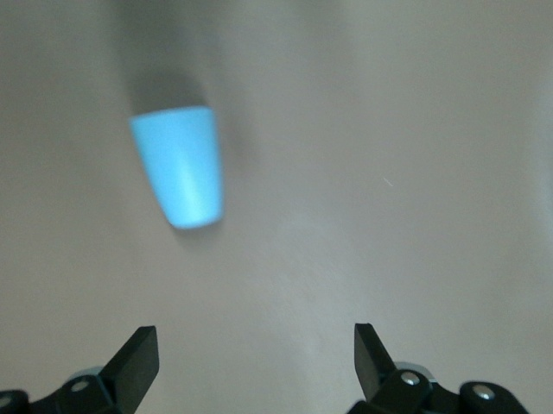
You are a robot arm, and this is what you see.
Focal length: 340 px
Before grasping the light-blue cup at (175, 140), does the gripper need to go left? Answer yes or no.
Yes.
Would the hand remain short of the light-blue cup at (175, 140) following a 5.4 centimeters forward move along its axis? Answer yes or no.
Yes.
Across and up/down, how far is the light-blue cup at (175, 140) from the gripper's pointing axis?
Left by 7.5 centimeters, up by 10.3 centimeters.
